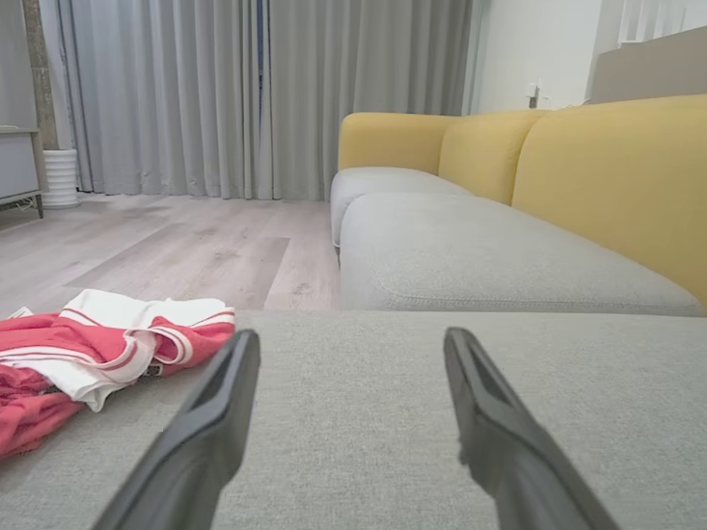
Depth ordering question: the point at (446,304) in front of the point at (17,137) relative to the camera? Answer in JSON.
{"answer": true}
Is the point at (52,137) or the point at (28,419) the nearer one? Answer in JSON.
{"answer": "point at (28,419)"}
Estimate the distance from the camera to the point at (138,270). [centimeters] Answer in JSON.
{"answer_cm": 188}
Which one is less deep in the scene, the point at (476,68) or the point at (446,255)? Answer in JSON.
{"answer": "point at (446,255)"}
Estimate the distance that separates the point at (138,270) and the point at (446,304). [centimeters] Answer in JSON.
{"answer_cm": 155}
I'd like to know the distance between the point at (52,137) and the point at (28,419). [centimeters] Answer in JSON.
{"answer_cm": 345}
